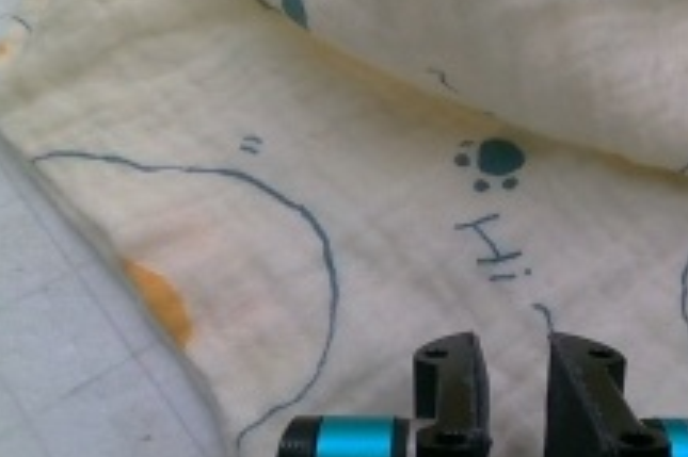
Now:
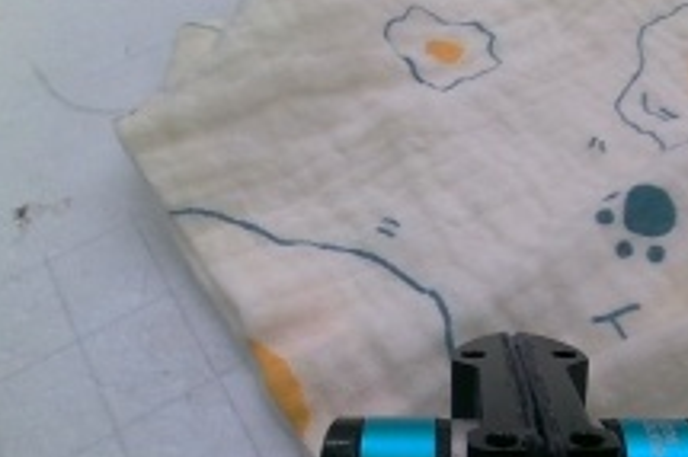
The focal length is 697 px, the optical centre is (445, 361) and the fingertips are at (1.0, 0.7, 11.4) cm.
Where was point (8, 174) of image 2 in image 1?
out of view
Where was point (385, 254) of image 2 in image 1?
[251, 170]
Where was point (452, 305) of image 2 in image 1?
[325, 221]
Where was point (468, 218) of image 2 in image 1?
[328, 131]
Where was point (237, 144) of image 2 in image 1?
[91, 91]
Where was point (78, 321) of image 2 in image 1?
out of view
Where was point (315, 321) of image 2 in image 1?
[187, 236]
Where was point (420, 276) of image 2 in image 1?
[288, 190]
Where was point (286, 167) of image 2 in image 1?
[143, 105]
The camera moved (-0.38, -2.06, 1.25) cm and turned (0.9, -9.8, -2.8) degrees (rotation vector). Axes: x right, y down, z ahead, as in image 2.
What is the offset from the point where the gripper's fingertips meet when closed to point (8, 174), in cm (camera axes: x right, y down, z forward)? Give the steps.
Match in image 1: out of view, so can't triangulate
Estimated depth ≈ 16.1 cm
Right of the camera = (x - centre x) × depth / focal length = (8 - 445) × 16.1 / 697 = -10.1 cm
Down from the camera = (y - centre y) × depth / focal length = (174 - 361) × 16.1 / 697 = -4.3 cm
Offset = (right, down, depth) - fingertips = (-10.1, -4.3, 16.1) - (1.0, 0.7, 11.4) = (-11.1, -5.0, 4.7) cm
If I closed now, would that point be between the fingertips? no
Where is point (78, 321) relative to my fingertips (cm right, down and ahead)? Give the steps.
Match in image 1: out of view, so can't triangulate
Estimated depth ≈ 13.7 cm
Right of the camera = (x - centre x) × depth / focal length = (78 - 445) × 13.7 / 697 = -7.2 cm
Down from the camera = (y - centre y) × depth / focal length = (321 - 361) × 13.7 / 697 = -0.8 cm
Offset = (right, down, depth) - fingertips = (-7.2, -0.8, 13.7) - (1.0, 0.7, 11.4) = (-8.2, -1.5, 2.3) cm
If I closed now, would that point be between the fingertips? no
